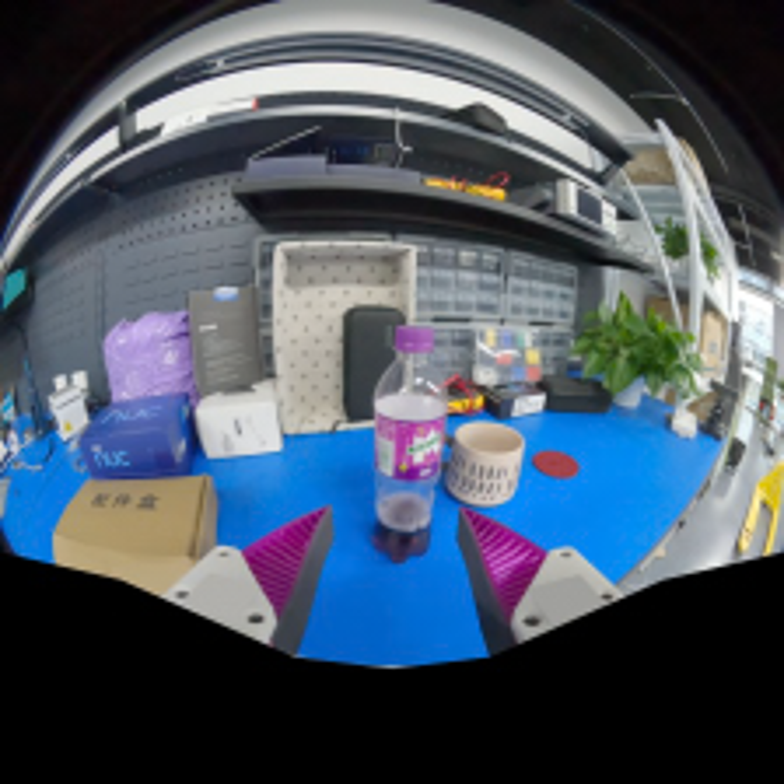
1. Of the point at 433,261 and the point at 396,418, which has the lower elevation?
The point at 396,418.
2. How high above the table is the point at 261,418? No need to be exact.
~68 mm.
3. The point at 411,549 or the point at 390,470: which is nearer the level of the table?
The point at 411,549.
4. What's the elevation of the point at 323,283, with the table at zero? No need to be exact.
~280 mm.
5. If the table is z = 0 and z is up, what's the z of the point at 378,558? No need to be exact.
~0 mm.
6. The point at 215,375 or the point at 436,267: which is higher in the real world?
The point at 436,267.
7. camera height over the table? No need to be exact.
~276 mm.
